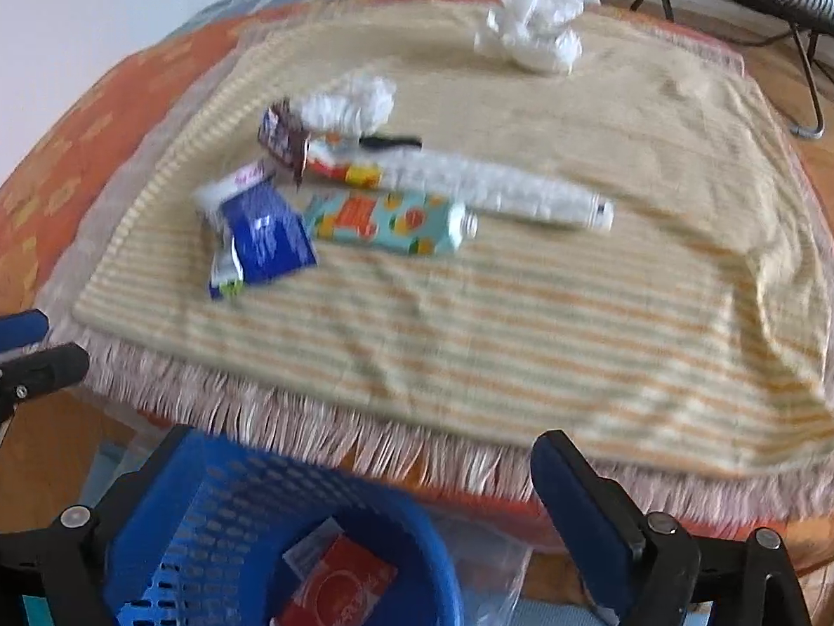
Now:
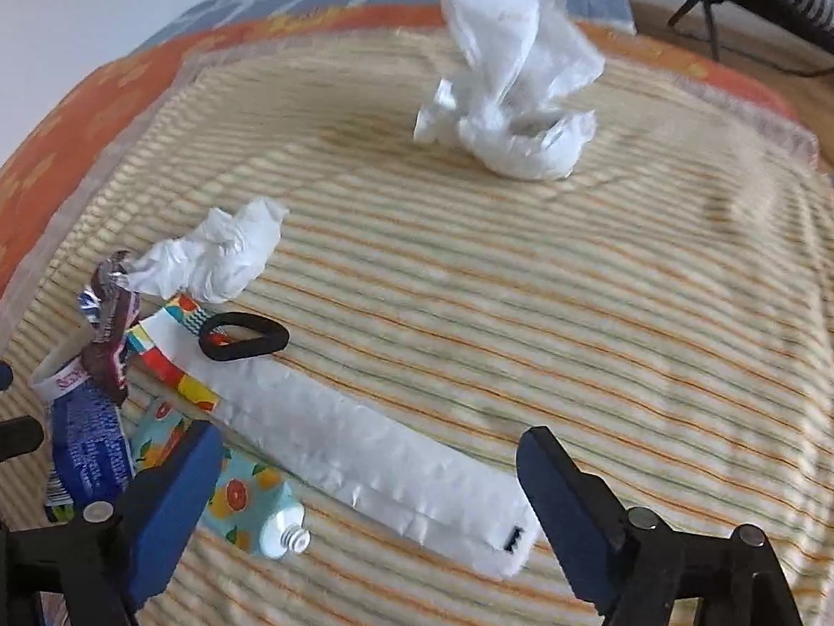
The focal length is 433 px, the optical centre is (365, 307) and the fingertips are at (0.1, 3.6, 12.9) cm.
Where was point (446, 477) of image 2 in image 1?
[551, 186]
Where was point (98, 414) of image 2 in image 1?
[274, 201]
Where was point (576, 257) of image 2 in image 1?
[587, 104]
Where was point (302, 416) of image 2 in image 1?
[451, 168]
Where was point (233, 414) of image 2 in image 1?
[397, 178]
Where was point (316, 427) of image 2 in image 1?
[462, 171]
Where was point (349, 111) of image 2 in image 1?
[411, 44]
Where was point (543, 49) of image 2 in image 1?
out of view
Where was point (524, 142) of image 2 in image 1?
[544, 43]
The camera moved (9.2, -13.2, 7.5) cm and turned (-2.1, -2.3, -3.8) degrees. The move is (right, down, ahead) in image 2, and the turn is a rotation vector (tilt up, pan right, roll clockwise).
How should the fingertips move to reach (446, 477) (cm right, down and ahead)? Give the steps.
In image 1: (551, 186)
Lens distortion: too large to triangulate
Depth ~ 14.4 cm
Right of the camera ~ 2.9 cm
Down from the camera ~ 6.1 cm
Offset = (right, down, depth) - fingertips = (2.9, 6.1, 14.4) - (0.1, 3.6, 12.9) = (2.8, 2.5, 1.5) cm
Is that point where the fingertips would close? no
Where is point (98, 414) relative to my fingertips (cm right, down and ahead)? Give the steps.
In image 1: (274, 201)
Lens distortion: too large to triangulate
Depth ~ 18.1 cm
Right of the camera ~ -13.3 cm
Down from the camera ~ 5.3 cm
Offset = (right, down, depth) - fingertips = (-13.3, 5.3, 18.1) - (0.1, 3.6, 12.9) = (-13.4, 1.7, 5.2) cm
Is that point where the fingertips would close? no
